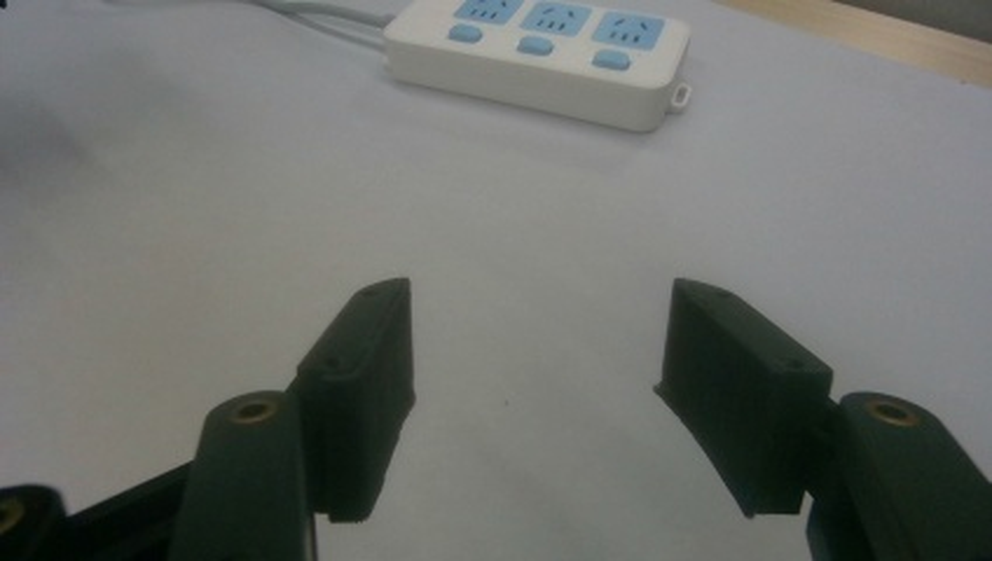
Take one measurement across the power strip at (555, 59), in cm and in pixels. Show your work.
True size ≈ 16.5 cm
Opposite edges: (384, 33), (678, 78)
Size in the image = √((678 - 384)² + (78 - 33)²) = 297 px
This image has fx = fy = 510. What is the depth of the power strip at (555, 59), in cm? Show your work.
Depth = focal length × true size / size in the image = 510 × 16.5 / 297 = 28.3 cm
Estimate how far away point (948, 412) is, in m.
0.178
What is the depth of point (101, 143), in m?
0.291
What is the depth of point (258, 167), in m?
0.271
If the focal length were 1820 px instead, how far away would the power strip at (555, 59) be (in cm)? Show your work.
Depth = focal length × true size / size in the image = 1820 × 16.5 / 297 = 101.1 cm
